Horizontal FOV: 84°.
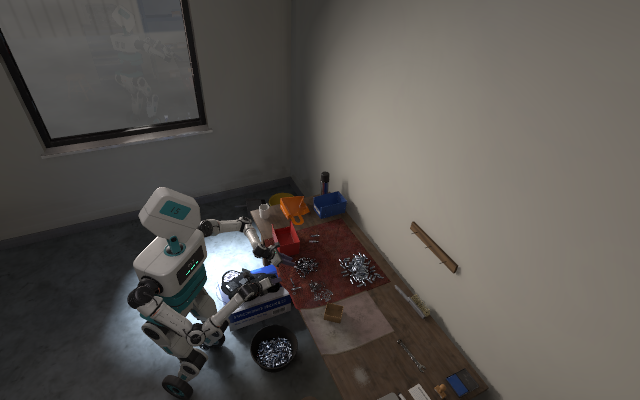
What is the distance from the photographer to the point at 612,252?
1.238m

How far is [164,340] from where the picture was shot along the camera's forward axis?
194.1cm

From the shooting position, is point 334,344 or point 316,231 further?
point 316,231

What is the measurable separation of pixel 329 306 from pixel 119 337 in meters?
1.659

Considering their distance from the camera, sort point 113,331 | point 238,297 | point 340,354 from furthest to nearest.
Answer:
point 113,331
point 340,354
point 238,297

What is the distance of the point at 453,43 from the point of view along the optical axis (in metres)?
1.644

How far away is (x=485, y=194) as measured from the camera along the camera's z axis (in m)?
1.679

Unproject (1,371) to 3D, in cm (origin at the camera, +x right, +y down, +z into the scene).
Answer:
(-216.9, 116.8, 241.9)

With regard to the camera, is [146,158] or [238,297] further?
[146,158]

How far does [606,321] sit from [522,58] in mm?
1033

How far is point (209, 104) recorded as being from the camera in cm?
332.3

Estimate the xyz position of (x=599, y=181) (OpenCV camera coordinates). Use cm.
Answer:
(96.2, -6.4, 122.3)

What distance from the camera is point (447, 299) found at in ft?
6.943

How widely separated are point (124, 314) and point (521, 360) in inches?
108.23

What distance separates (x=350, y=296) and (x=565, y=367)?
3.833 ft

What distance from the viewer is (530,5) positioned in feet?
4.247

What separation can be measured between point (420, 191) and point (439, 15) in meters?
0.929

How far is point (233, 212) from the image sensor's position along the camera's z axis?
383.9 centimetres

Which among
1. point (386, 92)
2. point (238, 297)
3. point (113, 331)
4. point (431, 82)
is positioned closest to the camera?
point (238, 297)

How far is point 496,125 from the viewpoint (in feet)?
5.049

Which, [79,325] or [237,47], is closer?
[79,325]

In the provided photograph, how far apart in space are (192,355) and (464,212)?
1.730m

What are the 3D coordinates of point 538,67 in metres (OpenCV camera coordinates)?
(0.812, -0.492, 1.320)
